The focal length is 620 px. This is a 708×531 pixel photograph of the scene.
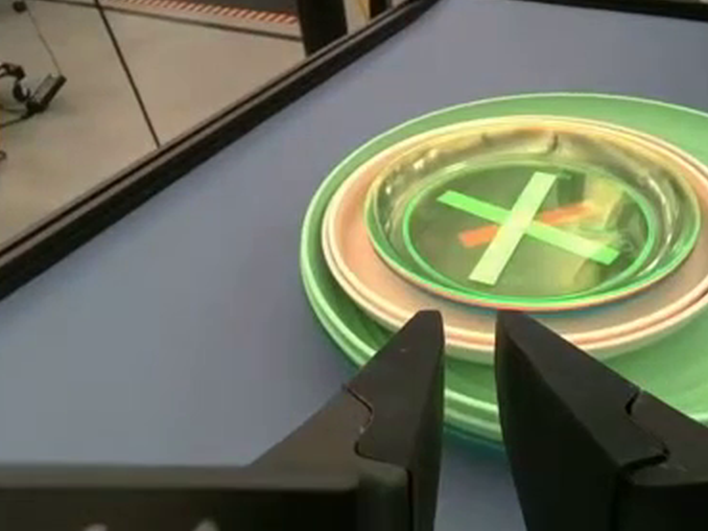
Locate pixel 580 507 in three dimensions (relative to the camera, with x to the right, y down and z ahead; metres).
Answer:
(0.025, 0.026, 0.067)

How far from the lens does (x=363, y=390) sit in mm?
74

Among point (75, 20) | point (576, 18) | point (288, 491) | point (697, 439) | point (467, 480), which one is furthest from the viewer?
point (75, 20)

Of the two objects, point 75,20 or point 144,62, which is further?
point 75,20

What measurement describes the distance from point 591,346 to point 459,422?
55 mm

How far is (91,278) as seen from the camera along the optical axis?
14.51 inches

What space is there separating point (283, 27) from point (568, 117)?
10.885ft

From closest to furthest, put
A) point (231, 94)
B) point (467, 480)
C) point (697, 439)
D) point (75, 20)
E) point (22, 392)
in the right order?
point (697, 439), point (467, 480), point (22, 392), point (231, 94), point (75, 20)

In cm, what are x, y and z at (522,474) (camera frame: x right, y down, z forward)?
(2.4, 3.0, 8.8)

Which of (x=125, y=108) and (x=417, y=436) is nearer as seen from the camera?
(x=417, y=436)

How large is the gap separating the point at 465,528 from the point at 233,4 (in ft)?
13.152

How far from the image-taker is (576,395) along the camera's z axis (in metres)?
0.072

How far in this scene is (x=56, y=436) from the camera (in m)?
0.282

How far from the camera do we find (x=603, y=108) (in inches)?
14.32

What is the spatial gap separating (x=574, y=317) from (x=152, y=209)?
0.293m

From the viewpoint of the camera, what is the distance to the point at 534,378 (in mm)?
80

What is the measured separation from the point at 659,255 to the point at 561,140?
0.111m

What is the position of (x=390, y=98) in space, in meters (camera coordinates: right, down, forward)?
(0.032, -0.143, 0.526)

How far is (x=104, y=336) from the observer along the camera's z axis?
0.329 m

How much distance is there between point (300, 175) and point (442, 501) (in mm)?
263

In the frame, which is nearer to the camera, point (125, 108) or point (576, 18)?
point (576, 18)

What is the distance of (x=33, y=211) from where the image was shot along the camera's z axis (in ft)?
7.105

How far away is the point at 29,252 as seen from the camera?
371 millimetres
